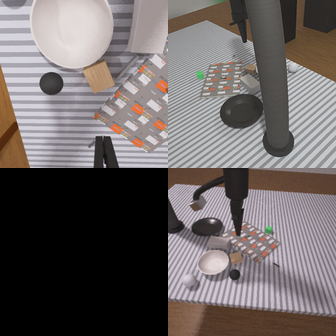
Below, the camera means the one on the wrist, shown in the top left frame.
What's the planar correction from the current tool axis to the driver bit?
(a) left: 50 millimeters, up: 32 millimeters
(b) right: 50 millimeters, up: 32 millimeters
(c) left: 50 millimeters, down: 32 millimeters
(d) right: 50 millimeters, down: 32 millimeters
(b) right: 50 millimeters, up: 32 millimeters
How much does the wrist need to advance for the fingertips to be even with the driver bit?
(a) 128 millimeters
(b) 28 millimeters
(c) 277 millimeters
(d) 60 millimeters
(a) 128 millimeters
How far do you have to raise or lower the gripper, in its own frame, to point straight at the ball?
up: 12 millimeters
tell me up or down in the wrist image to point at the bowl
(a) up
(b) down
(a) up
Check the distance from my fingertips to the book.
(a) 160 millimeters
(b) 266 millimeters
(a) 160 millimeters
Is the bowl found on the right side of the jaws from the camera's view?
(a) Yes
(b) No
(b) No
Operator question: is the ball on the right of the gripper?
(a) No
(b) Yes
(a) No
